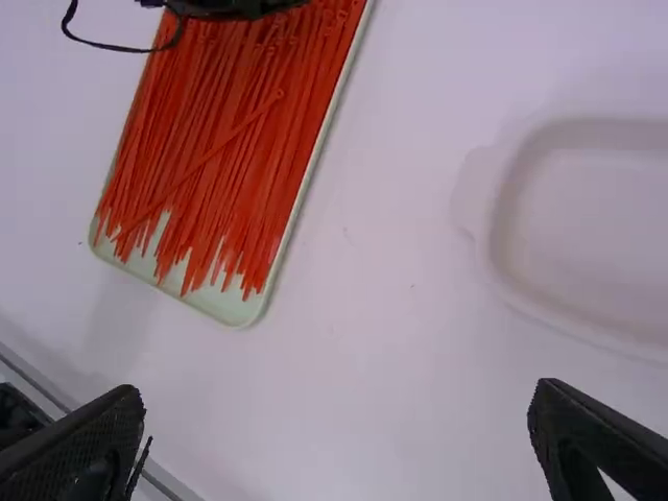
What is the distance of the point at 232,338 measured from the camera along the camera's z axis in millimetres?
397

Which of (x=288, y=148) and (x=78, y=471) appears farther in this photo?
(x=288, y=148)

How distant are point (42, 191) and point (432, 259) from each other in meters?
0.529

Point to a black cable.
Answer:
(114, 47)

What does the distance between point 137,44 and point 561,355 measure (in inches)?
22.23

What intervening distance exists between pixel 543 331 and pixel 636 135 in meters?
0.144

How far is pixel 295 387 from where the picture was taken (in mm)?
364

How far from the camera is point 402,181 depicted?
347mm

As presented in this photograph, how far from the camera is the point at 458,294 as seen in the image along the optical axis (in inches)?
12.49

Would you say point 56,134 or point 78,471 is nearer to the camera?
point 78,471

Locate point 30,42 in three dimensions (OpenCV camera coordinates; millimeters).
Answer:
(-449, -314, 599)

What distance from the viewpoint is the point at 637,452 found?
0.063m

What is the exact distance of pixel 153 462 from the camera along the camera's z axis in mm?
416

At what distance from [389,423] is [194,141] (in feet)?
1.115

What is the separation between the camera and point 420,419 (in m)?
0.318

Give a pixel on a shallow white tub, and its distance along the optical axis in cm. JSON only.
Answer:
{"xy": [585, 231], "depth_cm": 28.6}

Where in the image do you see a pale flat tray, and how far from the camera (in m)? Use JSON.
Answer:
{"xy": [224, 305], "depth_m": 0.402}

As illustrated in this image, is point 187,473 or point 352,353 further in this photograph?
point 187,473

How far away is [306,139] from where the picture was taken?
0.379 metres

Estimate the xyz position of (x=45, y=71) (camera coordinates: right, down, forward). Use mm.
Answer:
(-412, -261, 575)
